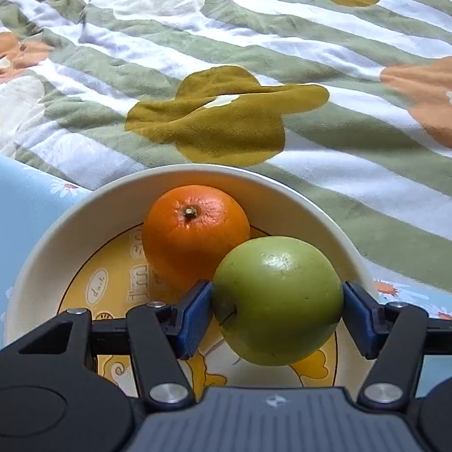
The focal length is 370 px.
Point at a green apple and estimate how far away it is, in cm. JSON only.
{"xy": [279, 299], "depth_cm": 11.9}
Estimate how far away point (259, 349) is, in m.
0.123
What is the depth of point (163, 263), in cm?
17.7
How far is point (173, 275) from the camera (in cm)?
17.8
